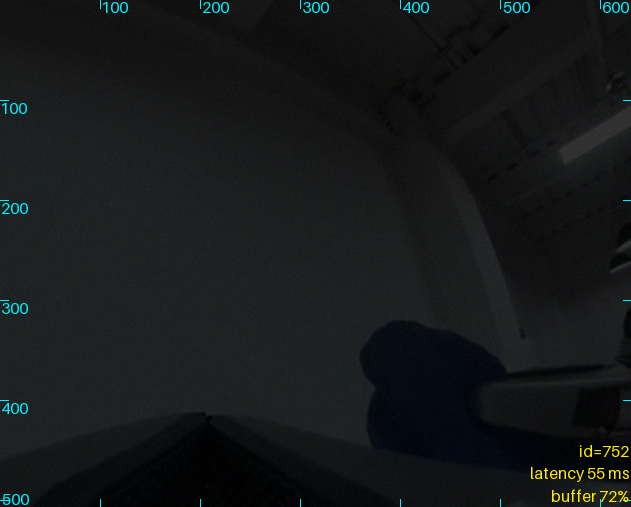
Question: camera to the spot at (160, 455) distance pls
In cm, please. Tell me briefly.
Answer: 7.4 cm, roughly.

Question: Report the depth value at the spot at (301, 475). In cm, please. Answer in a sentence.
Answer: It's 7.3 cm away.

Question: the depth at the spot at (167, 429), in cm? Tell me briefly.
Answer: 8.5 cm or so.

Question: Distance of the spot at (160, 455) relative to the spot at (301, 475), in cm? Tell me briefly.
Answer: Straight line: 3.8 cm.

